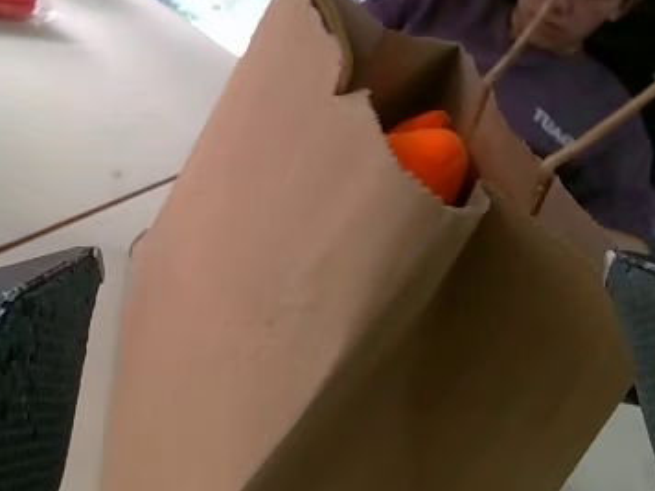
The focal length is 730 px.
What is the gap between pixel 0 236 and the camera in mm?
296

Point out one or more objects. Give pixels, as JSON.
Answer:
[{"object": "orange plush toy", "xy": [429, 157]}]

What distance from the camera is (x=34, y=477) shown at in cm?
7.5

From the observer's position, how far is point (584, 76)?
1116mm

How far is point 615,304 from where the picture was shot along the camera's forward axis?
107 millimetres

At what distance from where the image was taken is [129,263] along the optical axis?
0.322 metres

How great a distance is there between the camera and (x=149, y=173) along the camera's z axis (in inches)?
16.34

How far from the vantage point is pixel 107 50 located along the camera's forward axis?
1.810ft
